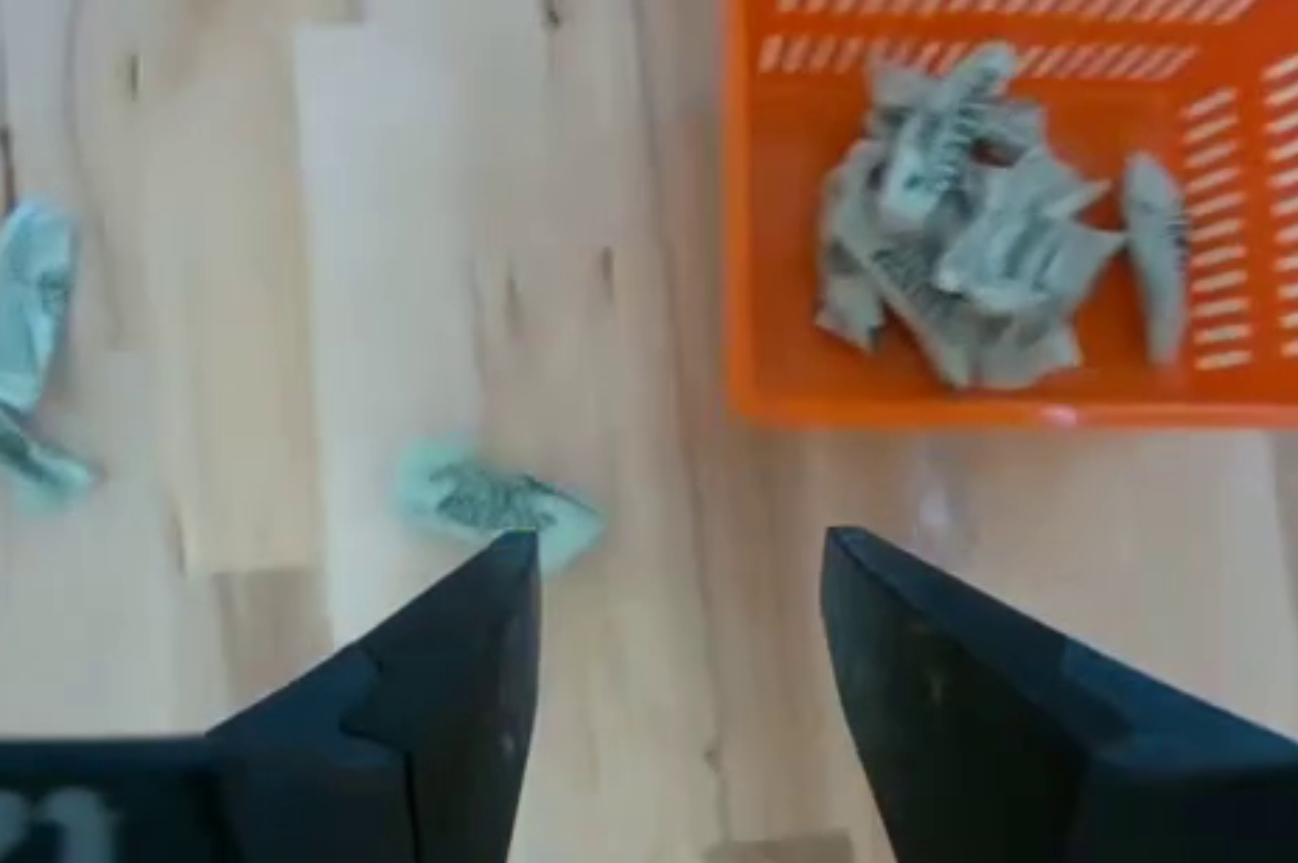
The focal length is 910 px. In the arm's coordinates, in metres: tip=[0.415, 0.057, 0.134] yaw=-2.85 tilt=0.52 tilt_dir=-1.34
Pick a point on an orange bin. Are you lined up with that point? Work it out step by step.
Orange bin: at (1198, 40)
Spot straight below the gripper: (634, 568)
Error right in the picture ≈ 0.149 m
Error up in the picture ≈ 0.135 m
Picture right, in the arm's axes = (cos(yaw), sin(yaw)) = (cos(-2.85), sin(-2.85)) = (-0.958, -0.287)
Picture up, in the arm's axes = (-sin(yaw), cos(yaw)) = (0.287, -0.958)
Move = error right * picture right + error up * picture up = 0.149 * (-0.958, -0.287) + 0.135 * (0.287, -0.958) = (-0.104, -0.172) m
Target = tip + move = (0.415, 0.057) + (-0.104, -0.172) = (0.311, -0.115) m
Length of the move = sqrt((-0.104)^2 + (-0.172)^2) = 0.201 m
Lined up (within 0.02 m)? 0.201 >= 0.02, so no
